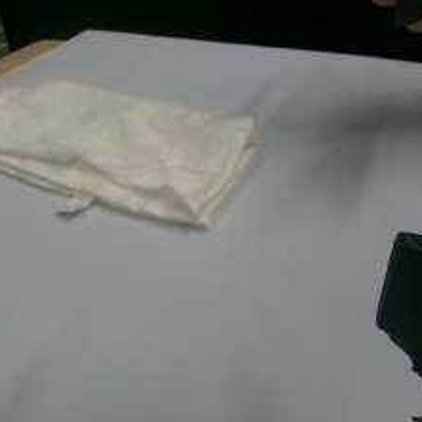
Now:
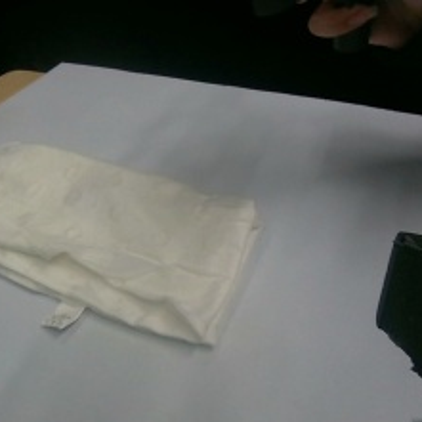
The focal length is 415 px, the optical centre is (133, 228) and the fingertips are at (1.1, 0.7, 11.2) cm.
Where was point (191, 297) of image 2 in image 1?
[189, 188]
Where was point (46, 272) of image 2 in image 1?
[61, 173]
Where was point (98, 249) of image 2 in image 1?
[108, 156]
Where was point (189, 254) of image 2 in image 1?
[191, 159]
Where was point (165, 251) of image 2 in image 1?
[169, 157]
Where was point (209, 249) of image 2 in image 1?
[208, 154]
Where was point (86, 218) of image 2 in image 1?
[99, 134]
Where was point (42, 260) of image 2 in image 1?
[58, 164]
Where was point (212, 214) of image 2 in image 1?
[213, 127]
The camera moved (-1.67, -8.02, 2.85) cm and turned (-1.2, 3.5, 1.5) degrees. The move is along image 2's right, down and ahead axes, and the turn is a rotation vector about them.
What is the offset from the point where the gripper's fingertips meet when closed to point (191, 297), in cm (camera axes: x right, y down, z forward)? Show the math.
Match in image 1: (189, 188)
Lens distortion: small
With the camera's turn undone = (189, 188) rotated by (1.2, -3.5, -1.5) degrees = (162, 178)
Shift in y = 178 - 297 = -119 px
Pixels from centre = 178 - 228 = -50 px
Depth = (focal length * move down - pixels from centre * move ahead) / shift = (415 * (-8.02) - (-50) * 2.85) / (-119) = (-3328.3 - (-142.5)) / (-119) = -3185.8 / (-119) = 26.8 cm
Right of the camera = (x - centre x) * depth / focal length = (191 - 133) * 26.8 / 415 = 3.7 cm
Down from the camera = (y - centre y) * depth / focal length = (297 - 228) * 26.8 / 415 = 4.5 cm
Offset = (right, down, depth) - fingertips = (3.7, 4.5, 26.8) - (1.1, 0.7, 11.2) = (2.6, 3.8, 15.6) cm
Would closing now pinch that exact spot? no
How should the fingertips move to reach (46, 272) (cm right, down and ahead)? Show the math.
Match in image 1: (61, 173)
Lens distortion: small
With the camera's turn undone = (61, 173) rotated by (1.2, -3.5, -1.5) degrees = (33, 166)
Shift in y = 166 - 272 = -106 px
Pixels from centre = 166 - 228 = -62 px
Depth = (focal length * move down - pixels from centre * move ahead) / shift = (415 * (-8.02) - (-62) * 2.85) / (-106) = (-3328.3 - (-176.7)) / (-106) = -3151.6 / (-106) = 29.7 cm
Right of the camera = (x - centre x) * depth / focal length = (46 - 133) * 29.7 / 415 = -6.2 cm
Down from the camera = (y - centre y) * depth / focal length = (272 - 228) * 29.7 / 415 = 3.1 cm
Offset = (right, down, depth) - fingertips = (-6.2, 3.1, 29.7) - (1.1, 0.7, 11.2) = (-7.3, 2.4, 18.5) cm
Would closing now pinch that exact spot? no
